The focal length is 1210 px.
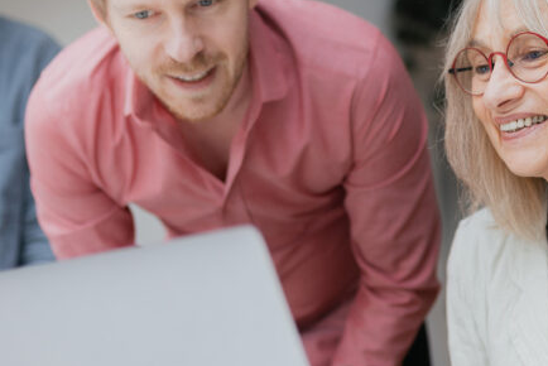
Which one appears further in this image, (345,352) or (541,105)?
(345,352)

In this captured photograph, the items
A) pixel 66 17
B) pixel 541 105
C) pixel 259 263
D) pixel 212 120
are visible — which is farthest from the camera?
pixel 66 17

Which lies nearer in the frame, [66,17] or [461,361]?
[461,361]

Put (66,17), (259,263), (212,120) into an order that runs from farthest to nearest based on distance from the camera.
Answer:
(66,17)
(212,120)
(259,263)

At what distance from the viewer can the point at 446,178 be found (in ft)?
18.2

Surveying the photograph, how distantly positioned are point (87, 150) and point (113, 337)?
2.95ft

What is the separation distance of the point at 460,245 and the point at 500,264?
95mm

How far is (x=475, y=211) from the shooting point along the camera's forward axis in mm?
1792

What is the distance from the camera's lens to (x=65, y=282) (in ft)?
3.40

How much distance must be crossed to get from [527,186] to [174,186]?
55 cm

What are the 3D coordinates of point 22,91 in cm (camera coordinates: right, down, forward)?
(-53, -19, 257)

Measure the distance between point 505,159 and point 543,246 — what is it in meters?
0.16

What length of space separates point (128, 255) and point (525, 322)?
0.78 meters

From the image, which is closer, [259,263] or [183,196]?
[259,263]

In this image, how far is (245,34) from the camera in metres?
1.75

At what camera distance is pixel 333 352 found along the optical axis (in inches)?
79.1

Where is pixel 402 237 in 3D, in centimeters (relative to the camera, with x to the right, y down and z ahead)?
(20, 9, 191)

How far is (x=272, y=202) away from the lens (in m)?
1.92

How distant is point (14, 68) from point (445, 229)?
3.47m

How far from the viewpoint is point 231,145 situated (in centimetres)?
188

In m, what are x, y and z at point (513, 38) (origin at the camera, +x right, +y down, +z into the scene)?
(0.31, -0.19, 1.57)

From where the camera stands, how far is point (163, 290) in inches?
37.6

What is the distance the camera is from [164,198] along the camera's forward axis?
193 centimetres
